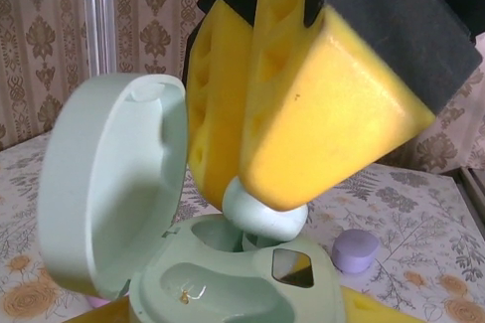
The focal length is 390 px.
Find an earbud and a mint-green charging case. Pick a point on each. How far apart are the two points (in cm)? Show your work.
Earbud: pixel (264, 215), depth ≈ 8.6 cm
Mint-green charging case: pixel (240, 314), depth ≈ 7.0 cm
Difference across the image ≈ 1.7 cm
Depth difference = 8.6 − 7.0 = 1.6 cm
Straight-line distance = √(difference across the image² + depth difference²) = √(1.7² + 1.6²) = 2.3 cm
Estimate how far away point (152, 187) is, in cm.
9.2
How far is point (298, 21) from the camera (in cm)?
7.7
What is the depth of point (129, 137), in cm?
7.4
